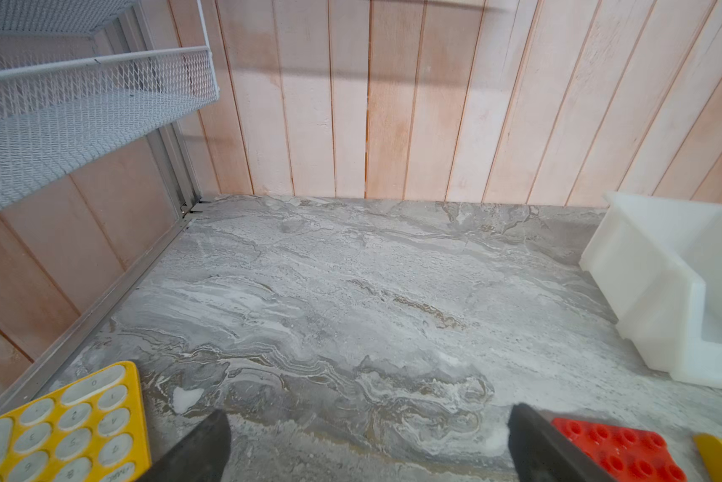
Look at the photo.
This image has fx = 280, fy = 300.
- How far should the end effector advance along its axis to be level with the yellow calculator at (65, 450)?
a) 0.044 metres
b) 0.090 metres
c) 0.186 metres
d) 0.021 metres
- a) 0.044 metres
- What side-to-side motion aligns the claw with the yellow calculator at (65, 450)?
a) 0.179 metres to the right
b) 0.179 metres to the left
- b) 0.179 metres to the left
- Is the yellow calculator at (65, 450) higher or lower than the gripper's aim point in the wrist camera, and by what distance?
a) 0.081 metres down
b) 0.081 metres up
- a) 0.081 metres down
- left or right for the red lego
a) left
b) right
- b) right
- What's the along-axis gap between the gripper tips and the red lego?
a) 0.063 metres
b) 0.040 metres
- b) 0.040 metres
